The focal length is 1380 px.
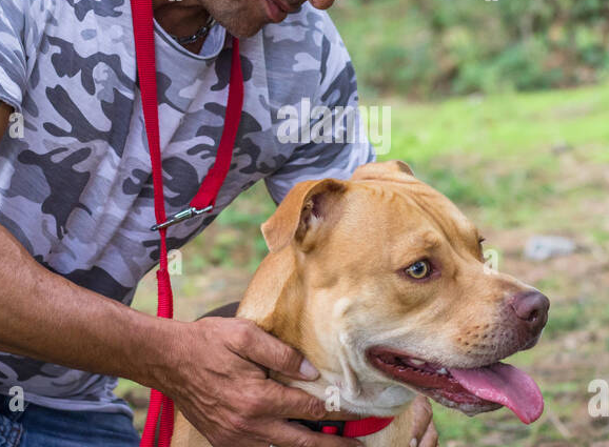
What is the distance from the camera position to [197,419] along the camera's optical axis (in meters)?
3.09

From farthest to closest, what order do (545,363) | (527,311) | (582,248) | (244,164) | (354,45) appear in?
1. (354,45)
2. (582,248)
3. (545,363)
4. (244,164)
5. (527,311)

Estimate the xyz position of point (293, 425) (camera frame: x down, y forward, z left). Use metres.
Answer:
(0.45, 3.06, 0.02)

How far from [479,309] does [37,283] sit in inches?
37.0

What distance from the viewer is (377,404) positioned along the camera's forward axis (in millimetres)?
3130

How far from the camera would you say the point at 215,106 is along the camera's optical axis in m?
3.44

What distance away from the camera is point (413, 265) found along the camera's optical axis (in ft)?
9.87

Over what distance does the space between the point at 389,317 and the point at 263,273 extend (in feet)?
1.11

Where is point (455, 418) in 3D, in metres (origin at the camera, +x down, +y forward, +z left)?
(0.69, 4.92, -0.54)

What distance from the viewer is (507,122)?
8.79 meters

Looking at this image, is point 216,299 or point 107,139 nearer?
point 107,139

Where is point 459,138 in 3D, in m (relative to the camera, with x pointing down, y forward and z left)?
(-0.53, 8.48, -0.96)

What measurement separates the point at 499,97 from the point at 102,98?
6529mm

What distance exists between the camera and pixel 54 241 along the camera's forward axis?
336 cm

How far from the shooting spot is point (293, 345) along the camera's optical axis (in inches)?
122

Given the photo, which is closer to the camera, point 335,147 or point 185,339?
point 185,339

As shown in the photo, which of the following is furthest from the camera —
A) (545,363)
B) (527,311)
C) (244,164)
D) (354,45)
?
(354,45)

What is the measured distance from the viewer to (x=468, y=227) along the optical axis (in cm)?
321

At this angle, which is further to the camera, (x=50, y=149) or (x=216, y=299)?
(x=216, y=299)

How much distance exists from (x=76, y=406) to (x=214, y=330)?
0.87m

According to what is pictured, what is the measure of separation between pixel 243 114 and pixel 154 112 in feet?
1.01

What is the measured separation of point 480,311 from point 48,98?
1.12 meters

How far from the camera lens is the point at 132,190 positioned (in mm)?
3376
